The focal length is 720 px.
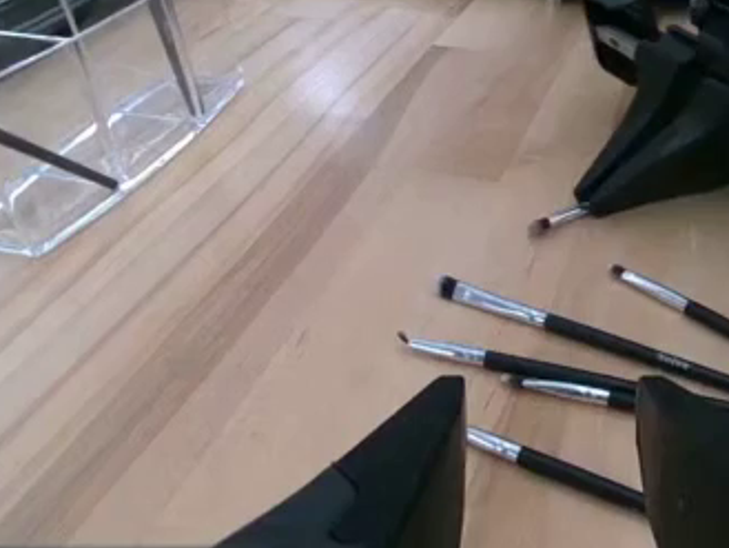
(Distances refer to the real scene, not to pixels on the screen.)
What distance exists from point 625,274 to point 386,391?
0.110 meters

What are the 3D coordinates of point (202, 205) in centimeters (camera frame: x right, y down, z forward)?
(-7.4, -3.2, 35.9)

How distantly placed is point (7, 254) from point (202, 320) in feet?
0.352

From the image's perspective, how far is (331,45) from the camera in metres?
0.496

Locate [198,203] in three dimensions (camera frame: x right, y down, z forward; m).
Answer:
(-0.077, -0.034, 0.361)

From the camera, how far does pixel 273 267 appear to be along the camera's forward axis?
1.034ft

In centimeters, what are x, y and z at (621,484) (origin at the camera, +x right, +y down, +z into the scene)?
(7.9, 6.5, 21.1)

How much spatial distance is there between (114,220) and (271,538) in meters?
0.315

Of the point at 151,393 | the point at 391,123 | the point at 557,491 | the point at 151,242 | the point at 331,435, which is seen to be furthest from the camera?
the point at 391,123

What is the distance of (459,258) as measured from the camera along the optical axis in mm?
305

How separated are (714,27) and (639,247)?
10.4cm

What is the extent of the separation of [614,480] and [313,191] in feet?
0.676

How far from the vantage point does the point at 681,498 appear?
8.2 cm

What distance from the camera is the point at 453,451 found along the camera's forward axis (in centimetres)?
8.6

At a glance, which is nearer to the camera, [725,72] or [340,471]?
[340,471]

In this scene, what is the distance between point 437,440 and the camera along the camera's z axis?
3.21 inches

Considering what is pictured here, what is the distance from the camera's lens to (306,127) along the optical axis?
41.0 centimetres

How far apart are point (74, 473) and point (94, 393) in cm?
3.4

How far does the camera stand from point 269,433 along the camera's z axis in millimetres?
245

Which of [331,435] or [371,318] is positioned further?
[371,318]

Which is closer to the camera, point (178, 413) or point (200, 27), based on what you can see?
point (178, 413)

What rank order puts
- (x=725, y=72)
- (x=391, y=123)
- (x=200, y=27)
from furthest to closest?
(x=200, y=27)
(x=391, y=123)
(x=725, y=72)

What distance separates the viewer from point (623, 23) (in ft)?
1.184
